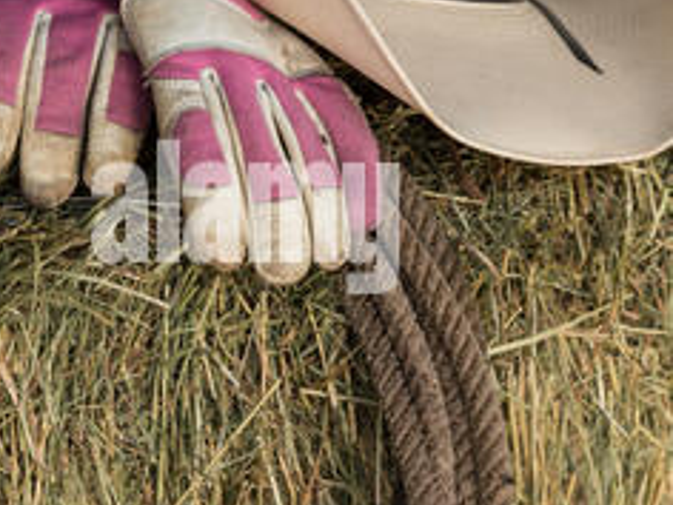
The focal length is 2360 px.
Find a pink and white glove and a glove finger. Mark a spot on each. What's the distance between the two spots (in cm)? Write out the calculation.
Pink and white glove: pixel (240, 109), depth ~ 104.5 cm
Glove finger: pixel (263, 175), depth ~ 103.1 cm
Gap across the image ~ 3.1 cm
Depth gap = 104.5 - 103.1 = 1.4 cm
Straight-line distance = sqrt(gap across the image**2 + depth gap**2) = sqrt(3.1**2 + 1.4**2) = 3.4 cm
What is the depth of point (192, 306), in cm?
106.8
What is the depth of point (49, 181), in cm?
106.8
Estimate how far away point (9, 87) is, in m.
1.070
